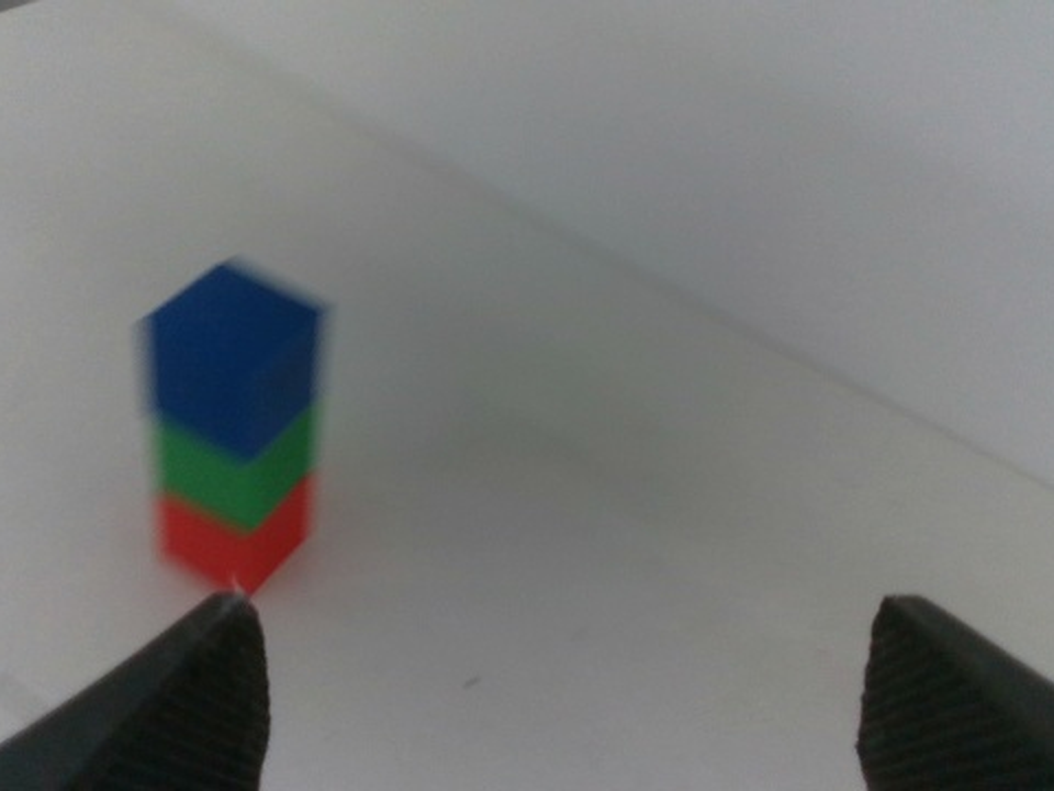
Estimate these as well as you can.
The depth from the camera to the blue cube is 38 centimeters.
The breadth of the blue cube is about 7 centimeters.
